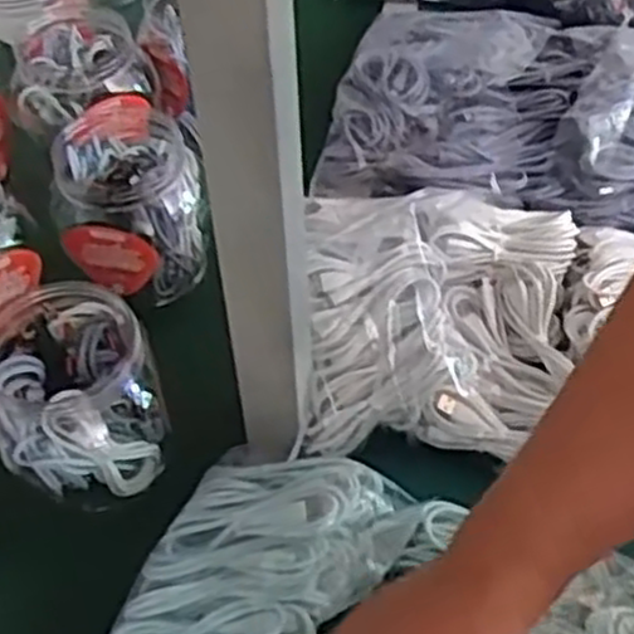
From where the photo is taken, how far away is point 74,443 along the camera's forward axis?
0.564m

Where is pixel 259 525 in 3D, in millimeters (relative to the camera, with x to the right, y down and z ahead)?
(-34, 126, 569)

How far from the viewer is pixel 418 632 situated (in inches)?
15.91

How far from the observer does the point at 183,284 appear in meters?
0.748

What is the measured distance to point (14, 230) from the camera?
68.0 centimetres

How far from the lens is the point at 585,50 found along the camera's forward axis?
86.4cm

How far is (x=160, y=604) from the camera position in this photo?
0.554 metres

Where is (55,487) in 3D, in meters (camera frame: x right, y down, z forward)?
(-0.168, 0.110, 0.612)

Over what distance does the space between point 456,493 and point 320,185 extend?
0.318m

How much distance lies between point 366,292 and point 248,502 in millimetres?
187

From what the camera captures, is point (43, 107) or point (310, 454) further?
point (43, 107)

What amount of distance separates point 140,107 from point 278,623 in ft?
1.354

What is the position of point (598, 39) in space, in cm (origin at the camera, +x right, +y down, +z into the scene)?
(26.6, -26.3, 86.5)

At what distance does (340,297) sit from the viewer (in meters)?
0.692

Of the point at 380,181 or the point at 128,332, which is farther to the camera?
the point at 380,181

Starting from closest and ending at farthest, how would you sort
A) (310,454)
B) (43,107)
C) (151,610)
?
1. (151,610)
2. (310,454)
3. (43,107)

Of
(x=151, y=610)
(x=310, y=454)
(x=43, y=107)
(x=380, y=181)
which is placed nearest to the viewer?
(x=151, y=610)

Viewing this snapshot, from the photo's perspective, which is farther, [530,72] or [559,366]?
[530,72]

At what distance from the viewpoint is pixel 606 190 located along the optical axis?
2.497ft

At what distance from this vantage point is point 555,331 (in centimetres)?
69.3

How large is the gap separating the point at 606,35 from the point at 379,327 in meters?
0.398

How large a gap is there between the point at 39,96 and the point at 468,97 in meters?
0.370

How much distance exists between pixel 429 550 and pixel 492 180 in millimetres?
335
